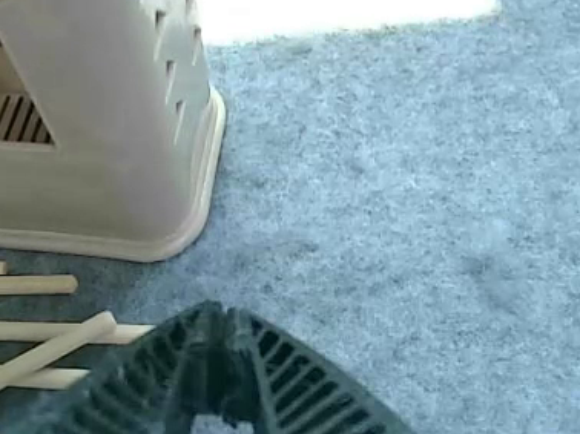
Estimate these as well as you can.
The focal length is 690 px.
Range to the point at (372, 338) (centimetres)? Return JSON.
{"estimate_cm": 20.0}
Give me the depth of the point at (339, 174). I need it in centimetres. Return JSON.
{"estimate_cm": 22.9}
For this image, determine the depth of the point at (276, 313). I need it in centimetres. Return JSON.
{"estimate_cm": 20.4}
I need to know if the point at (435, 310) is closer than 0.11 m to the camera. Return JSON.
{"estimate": false}
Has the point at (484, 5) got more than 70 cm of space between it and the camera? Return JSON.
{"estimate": false}
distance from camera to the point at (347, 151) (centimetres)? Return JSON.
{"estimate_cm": 23.3}
